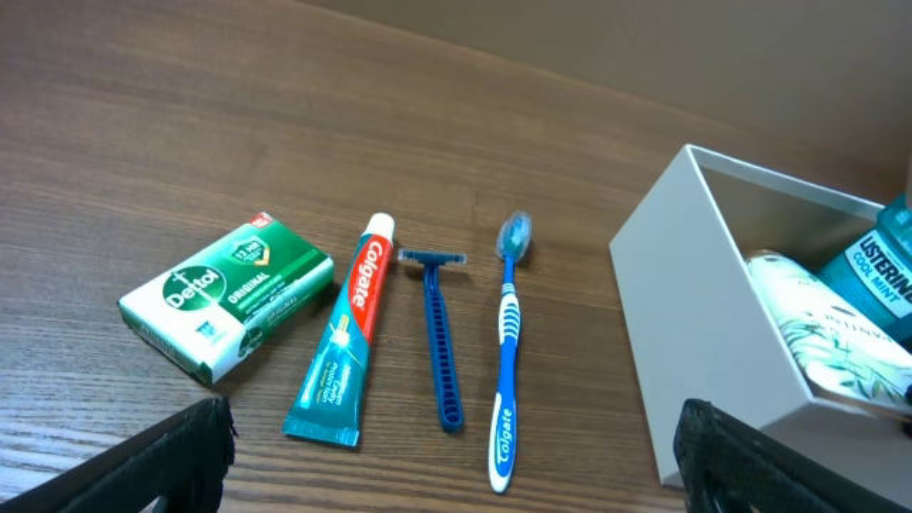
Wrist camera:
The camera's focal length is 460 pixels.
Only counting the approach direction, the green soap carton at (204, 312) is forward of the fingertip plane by 4.3 in.
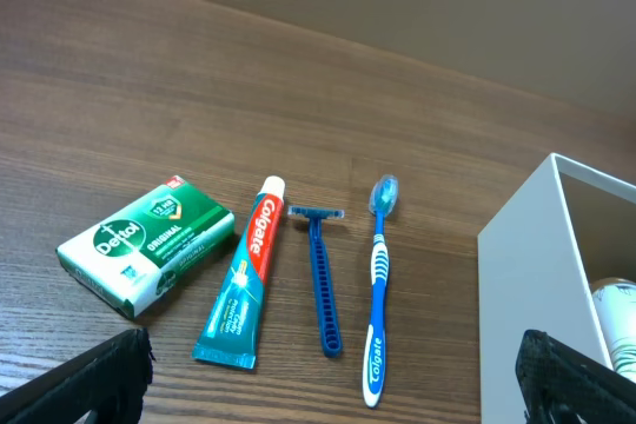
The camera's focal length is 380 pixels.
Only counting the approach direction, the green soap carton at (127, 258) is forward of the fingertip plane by 4.3 in.
